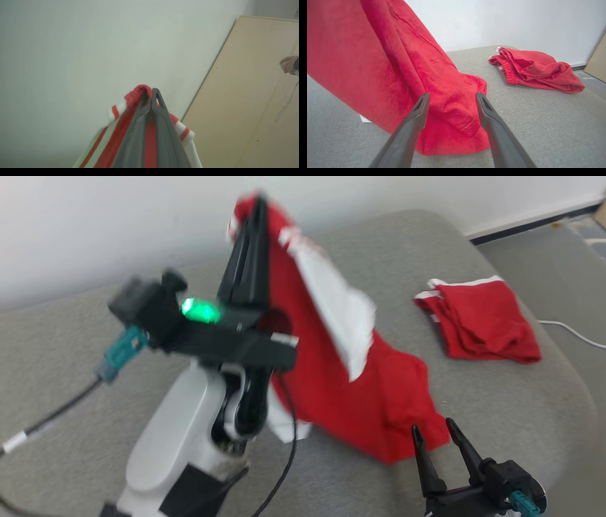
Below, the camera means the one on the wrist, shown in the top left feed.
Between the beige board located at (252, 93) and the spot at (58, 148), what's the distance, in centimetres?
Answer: 110.9 cm
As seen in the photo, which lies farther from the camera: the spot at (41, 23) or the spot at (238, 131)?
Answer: The spot at (238, 131)
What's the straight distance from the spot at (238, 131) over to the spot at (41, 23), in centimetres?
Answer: 104.8 cm
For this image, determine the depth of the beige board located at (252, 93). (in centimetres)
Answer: 71.2 cm
